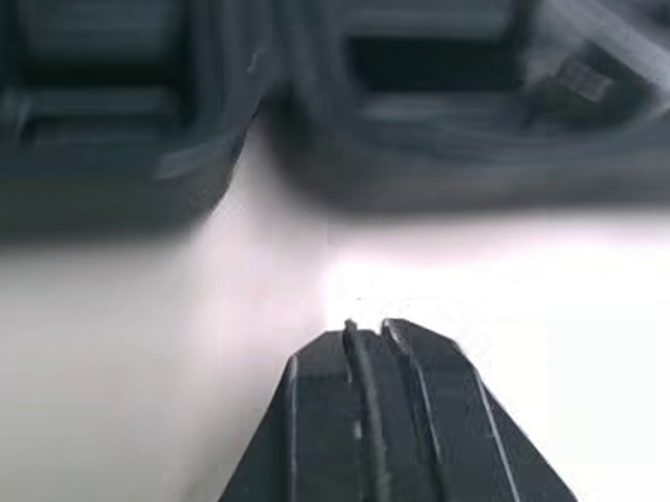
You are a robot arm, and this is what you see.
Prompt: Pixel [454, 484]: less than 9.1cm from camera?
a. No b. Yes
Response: b.

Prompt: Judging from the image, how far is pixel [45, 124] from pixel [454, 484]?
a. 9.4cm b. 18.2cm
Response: a.

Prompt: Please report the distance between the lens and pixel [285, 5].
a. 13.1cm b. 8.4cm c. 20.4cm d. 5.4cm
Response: a.

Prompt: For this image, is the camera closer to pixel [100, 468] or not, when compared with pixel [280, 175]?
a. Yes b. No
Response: a.

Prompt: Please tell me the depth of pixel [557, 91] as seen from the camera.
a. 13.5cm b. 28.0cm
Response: a.

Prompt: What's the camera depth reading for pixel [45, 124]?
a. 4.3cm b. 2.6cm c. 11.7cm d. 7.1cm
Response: c.

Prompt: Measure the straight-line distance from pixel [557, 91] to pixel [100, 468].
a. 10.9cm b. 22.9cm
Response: a.

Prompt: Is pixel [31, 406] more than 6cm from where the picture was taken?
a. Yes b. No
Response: a.

